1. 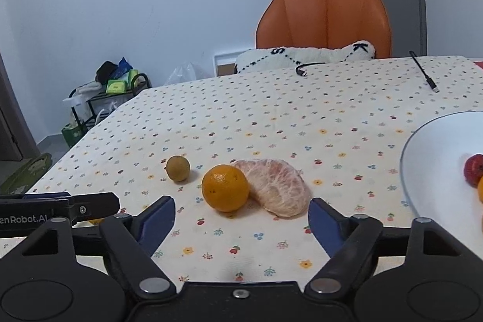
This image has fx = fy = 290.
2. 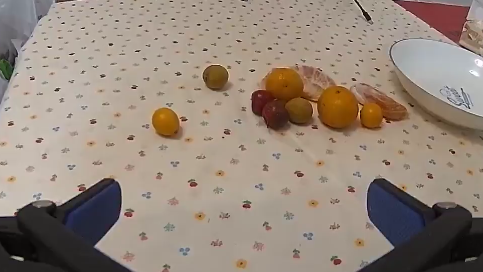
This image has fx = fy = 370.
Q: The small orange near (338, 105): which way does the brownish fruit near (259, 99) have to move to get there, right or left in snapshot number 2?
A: right
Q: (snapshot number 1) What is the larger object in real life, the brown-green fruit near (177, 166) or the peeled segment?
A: peeled segment
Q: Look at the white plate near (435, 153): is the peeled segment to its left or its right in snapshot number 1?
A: left
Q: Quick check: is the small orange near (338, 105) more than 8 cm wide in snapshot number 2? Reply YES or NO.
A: NO.
